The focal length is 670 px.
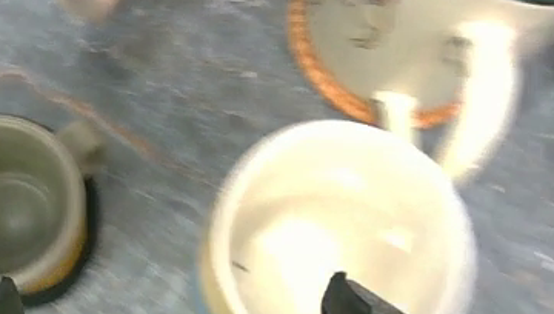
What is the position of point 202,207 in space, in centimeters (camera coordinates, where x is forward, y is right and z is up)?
(30.8, -3.6, -2.3)

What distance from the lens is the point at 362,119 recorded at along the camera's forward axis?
1.096ft

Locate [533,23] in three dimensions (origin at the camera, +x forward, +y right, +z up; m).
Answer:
(0.244, 0.085, 0.044)

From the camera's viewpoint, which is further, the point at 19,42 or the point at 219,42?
the point at 219,42

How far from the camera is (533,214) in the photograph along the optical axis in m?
0.347

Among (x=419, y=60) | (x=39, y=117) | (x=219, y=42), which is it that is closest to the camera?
(x=419, y=60)

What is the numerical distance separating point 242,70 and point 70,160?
0.110 m

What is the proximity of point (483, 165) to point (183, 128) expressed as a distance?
0.150 metres

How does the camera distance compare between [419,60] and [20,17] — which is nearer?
[419,60]

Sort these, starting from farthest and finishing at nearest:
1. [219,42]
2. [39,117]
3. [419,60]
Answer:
1. [219,42]
2. [39,117]
3. [419,60]

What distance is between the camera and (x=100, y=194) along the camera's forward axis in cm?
29.8

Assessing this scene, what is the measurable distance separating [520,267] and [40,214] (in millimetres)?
230

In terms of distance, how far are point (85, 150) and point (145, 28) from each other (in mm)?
74

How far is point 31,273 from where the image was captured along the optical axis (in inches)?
9.69

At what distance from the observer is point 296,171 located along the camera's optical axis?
21.8 cm

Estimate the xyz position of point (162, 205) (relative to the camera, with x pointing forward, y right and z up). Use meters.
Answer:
(0.304, -0.054, -0.022)

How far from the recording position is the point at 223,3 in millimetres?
337

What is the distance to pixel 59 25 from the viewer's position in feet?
1.030

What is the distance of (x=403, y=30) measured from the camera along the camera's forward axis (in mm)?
267

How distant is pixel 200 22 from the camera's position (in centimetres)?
33.1

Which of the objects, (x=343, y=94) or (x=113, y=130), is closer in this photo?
(x=113, y=130)

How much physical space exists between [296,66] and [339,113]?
3.1cm

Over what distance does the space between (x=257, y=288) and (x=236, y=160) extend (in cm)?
6.2
